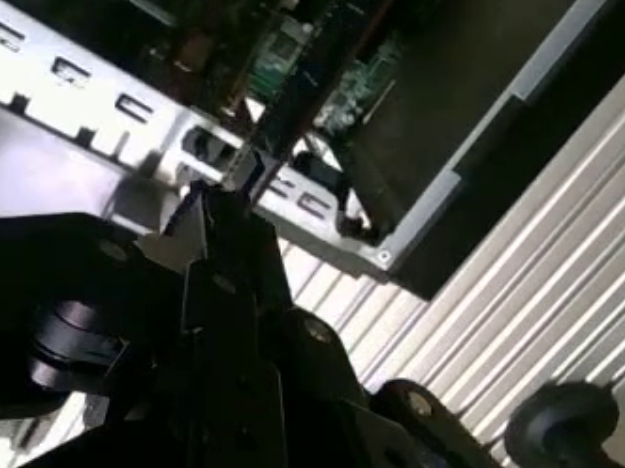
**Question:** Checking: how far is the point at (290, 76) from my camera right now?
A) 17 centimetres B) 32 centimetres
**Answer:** A

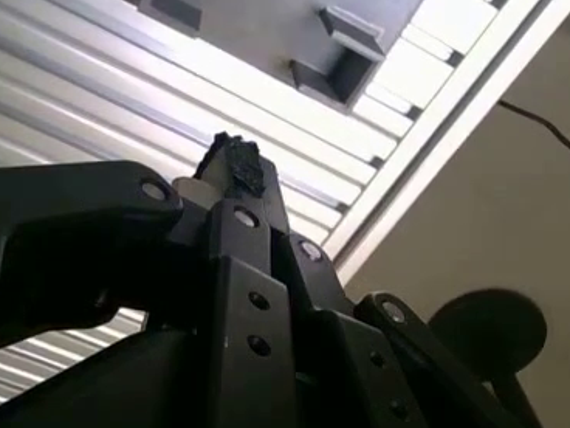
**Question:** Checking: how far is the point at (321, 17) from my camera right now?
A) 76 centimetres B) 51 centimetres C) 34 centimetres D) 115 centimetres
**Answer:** C

